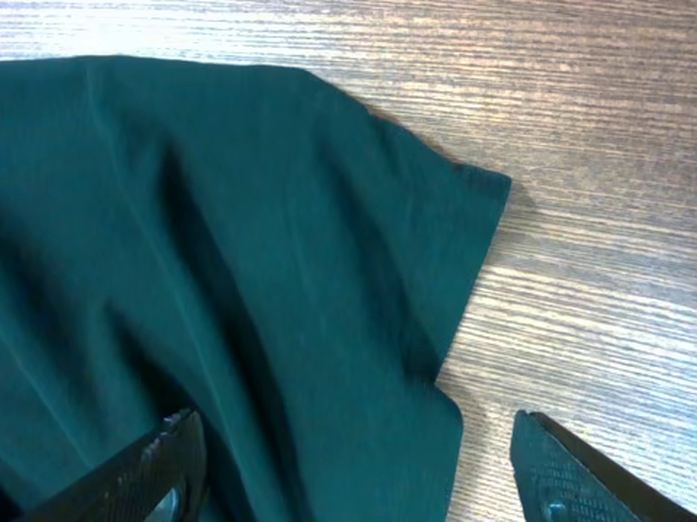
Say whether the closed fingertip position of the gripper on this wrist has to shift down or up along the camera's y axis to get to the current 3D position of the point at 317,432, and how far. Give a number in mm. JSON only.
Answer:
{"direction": "down", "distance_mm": 34}

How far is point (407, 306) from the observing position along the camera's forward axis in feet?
0.599

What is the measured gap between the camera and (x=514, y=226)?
175 millimetres

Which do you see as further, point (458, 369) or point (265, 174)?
point (265, 174)

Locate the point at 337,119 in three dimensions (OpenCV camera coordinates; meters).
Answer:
(-0.004, -0.058, 0.192)

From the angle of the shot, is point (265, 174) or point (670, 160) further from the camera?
point (265, 174)

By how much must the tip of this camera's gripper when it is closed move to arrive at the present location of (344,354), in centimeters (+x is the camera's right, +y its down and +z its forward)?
(-0.5, 0.3, 9.2)

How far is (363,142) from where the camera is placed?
0.620 feet

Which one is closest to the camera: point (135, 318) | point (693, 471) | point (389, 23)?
point (693, 471)

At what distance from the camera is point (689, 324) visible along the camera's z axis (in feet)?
0.514

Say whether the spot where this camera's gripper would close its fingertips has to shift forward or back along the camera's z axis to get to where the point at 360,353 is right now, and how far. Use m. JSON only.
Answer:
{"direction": "forward", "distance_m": 0.091}

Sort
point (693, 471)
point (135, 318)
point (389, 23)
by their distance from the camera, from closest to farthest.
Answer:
point (693, 471) < point (389, 23) < point (135, 318)

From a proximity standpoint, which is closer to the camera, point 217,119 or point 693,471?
point 693,471

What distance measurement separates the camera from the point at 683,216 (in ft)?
0.522

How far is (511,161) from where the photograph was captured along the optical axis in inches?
6.94

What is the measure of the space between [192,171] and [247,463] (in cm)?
12.6

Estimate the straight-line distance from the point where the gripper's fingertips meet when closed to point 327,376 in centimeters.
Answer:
9.5

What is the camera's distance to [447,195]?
7.06 inches

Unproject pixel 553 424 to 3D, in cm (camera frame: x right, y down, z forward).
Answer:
(3.7, 2.9, 8.2)

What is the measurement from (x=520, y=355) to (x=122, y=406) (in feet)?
0.562

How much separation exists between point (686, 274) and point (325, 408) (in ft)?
0.461

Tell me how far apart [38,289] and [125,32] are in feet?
0.428

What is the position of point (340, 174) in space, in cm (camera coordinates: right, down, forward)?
(-0.3, -3.5, 19.1)

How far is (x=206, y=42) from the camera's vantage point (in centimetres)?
21.6

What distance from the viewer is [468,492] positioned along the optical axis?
174 millimetres

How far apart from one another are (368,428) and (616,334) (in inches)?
3.86

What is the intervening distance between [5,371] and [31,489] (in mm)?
57
